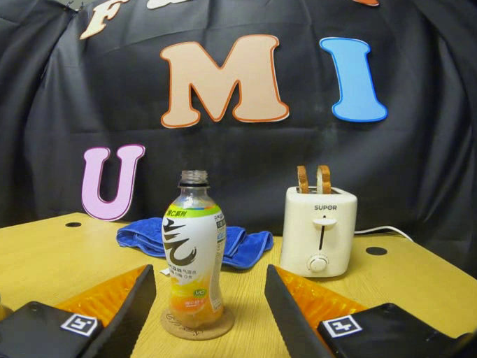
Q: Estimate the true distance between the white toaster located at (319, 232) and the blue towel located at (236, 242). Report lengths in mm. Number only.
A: 204
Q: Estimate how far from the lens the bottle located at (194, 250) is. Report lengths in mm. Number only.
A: 193
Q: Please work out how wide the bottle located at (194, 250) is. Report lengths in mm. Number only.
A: 57
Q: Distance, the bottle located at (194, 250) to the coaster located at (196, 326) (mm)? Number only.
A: 124
